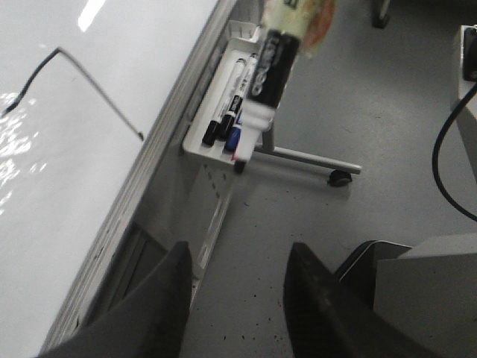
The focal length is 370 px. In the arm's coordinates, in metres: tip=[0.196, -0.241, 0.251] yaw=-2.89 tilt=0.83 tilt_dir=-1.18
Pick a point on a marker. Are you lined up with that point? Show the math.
Marker: at (235, 74)
Going straight down, the gripper lands at: (279, 341)
Error right in the image ≈ -0.044 m
Error up in the image ≈ 0.327 m
Image right, in the arm's axes = (cos(yaw), sin(yaw)) = (cos(-2.89), sin(-2.89)) = (-0.969, -0.249)
Image up, in the arm's axes = (-sin(yaw), cos(yaw)) = (0.249, -0.969)
Move = error right × image right + error up × image up = -0.044 × (-0.969, -0.249) + 0.327 × (0.249, -0.969) = (0.124, -0.306) m
Goal = tip + move = (0.196, -0.241) + (0.124, -0.306) = (0.320, -0.547) m
Distance to move = √(0.124² + (-0.306)²) = 0.330 m
Lined up (within 0.02 m)? 0.330 ≥ 0.02, so no
